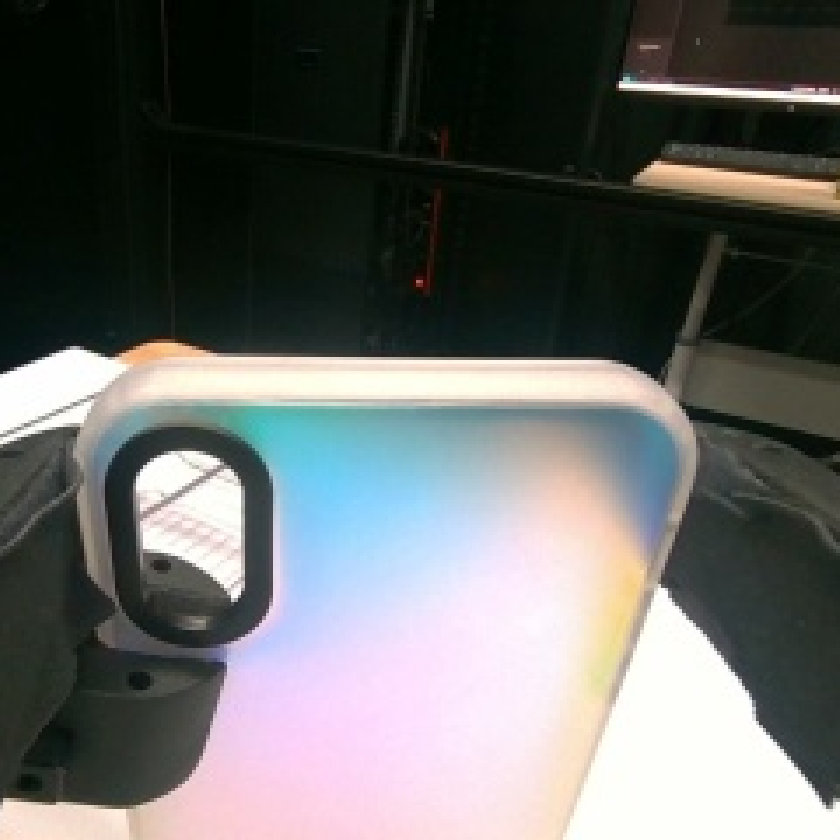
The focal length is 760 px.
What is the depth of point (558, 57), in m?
1.658
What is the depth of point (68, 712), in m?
0.096
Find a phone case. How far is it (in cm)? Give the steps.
Location: (467, 488)
Edges: (117, 598), (649, 598)
Apparent size = 649 - 117 = 532 px
Physical size ≈ 6.4 cm
Distance = focal length * physical size / apparent size = 760 * 6.4 / 532 = 9.1 cm
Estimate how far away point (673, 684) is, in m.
0.324
